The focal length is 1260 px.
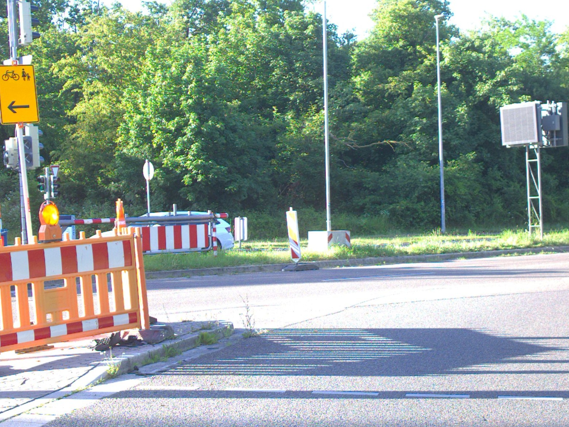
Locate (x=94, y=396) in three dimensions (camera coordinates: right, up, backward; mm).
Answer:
(-1451, -1393, -9617)

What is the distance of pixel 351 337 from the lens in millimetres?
13558

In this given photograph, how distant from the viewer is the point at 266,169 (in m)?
58.9

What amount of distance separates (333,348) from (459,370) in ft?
6.16

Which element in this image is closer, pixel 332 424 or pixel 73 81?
pixel 332 424

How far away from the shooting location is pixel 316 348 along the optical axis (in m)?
12.7

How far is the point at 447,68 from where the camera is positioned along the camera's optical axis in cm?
6692

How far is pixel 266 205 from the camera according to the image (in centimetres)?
5966

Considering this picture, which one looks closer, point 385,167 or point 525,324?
point 525,324

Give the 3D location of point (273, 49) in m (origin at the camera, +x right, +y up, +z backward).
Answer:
(-0.60, 8.62, -66.73)

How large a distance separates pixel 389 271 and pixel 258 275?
2806mm

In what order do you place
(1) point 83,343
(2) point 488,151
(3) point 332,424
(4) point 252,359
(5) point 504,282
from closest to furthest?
1. (3) point 332,424
2. (4) point 252,359
3. (1) point 83,343
4. (5) point 504,282
5. (2) point 488,151

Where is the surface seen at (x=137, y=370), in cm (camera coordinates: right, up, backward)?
(-127, -135, -1083)

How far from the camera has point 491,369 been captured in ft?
36.6

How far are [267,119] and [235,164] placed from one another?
11.2 m

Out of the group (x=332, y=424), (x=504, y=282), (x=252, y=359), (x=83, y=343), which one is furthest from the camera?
(x=504, y=282)

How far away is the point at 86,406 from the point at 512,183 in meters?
56.5

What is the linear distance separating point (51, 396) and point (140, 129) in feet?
158

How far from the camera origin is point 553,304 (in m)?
17.5

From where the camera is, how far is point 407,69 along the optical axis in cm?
6762

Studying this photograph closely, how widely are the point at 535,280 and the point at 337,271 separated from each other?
5.10 metres

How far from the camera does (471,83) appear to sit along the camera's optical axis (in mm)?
66250

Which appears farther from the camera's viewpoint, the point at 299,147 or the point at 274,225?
the point at 299,147
